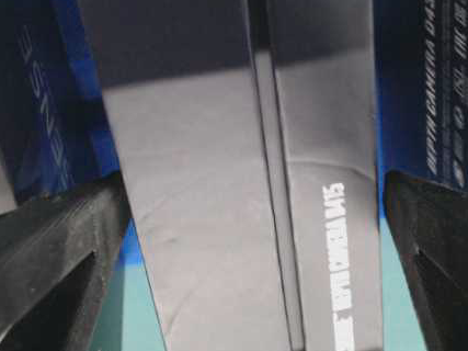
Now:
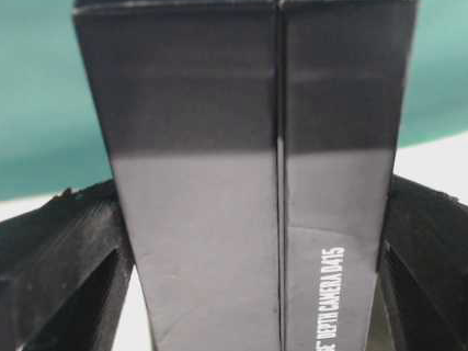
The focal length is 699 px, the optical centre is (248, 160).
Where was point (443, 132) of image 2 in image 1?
out of view
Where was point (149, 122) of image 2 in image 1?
moved
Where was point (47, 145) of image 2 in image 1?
out of view
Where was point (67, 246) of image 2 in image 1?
on the gripper
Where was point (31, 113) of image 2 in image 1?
out of view
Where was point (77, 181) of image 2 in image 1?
out of view
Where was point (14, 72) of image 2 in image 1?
out of view
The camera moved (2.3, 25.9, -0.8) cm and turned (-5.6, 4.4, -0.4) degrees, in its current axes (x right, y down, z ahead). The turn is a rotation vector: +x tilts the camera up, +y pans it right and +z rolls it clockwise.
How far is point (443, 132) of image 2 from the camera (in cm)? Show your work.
Same point in image 1: out of view, so can't triangulate
Depth by eye ≈ 51.3 cm
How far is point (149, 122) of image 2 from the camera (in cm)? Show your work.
Same point in image 1: it moved, so can't triangulate
Depth by eye ≈ 11.8 cm
